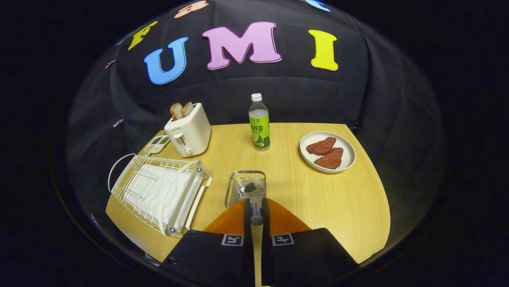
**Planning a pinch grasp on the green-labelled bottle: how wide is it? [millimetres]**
Approx. 57 mm

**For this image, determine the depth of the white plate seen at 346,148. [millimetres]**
Approx. 383 mm

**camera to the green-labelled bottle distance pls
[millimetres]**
Approx. 376 mm

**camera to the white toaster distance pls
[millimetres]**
Approx. 391 mm

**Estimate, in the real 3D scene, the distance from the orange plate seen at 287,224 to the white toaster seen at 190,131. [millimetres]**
Approx. 417 mm

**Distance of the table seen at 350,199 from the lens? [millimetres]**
Approx. 254 mm

